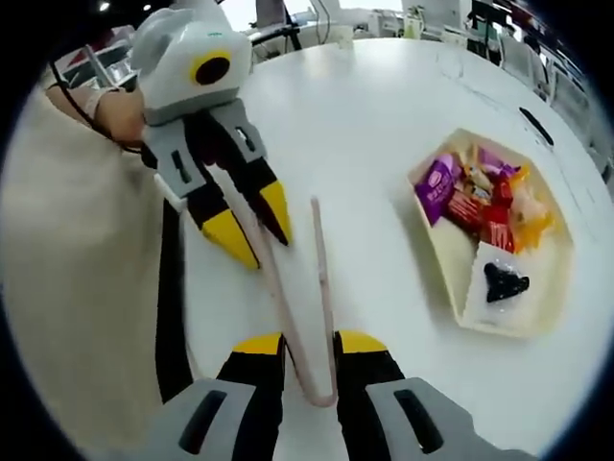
Of the spot at (323, 194) and the spot at (173, 190), the shallower in depth is the spot at (173, 190).
The z-distance from the camera to the spot at (163, 158) is 10.2 cm.
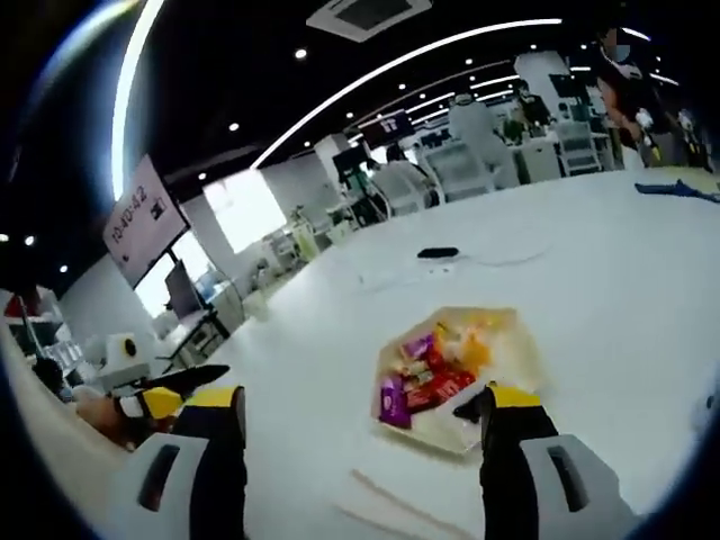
Of the spot at (402, 180) and the spot at (518, 341), the shallower in depth is the spot at (518, 341).
The z-distance from the camera to the spot at (560, 358) is 19.7 cm.
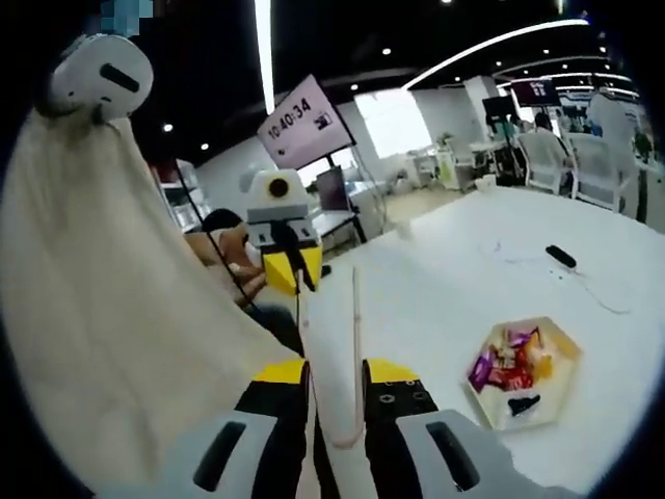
Of the spot at (462, 213) and the spot at (236, 177), the shallower in depth is the spot at (462, 213).
The z-distance from the camera to the spot at (274, 245) is 21.0 cm.
